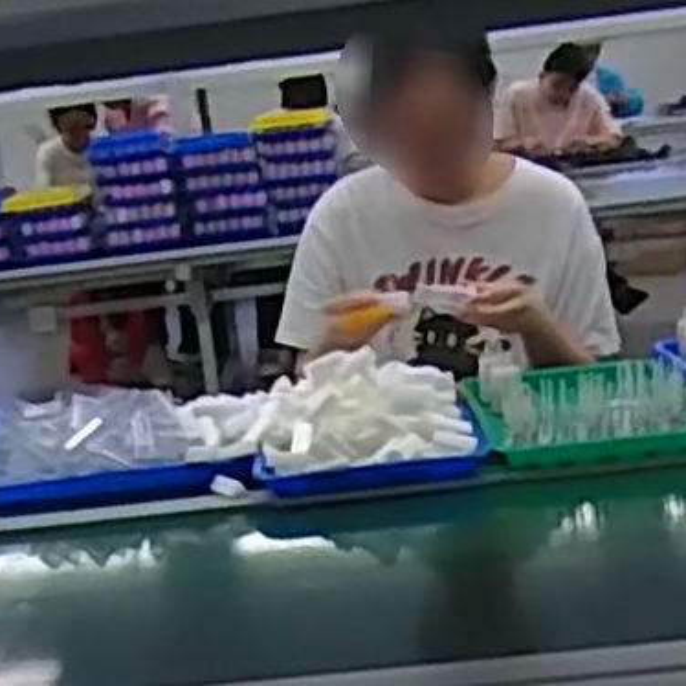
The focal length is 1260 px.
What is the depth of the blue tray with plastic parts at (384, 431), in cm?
142.7
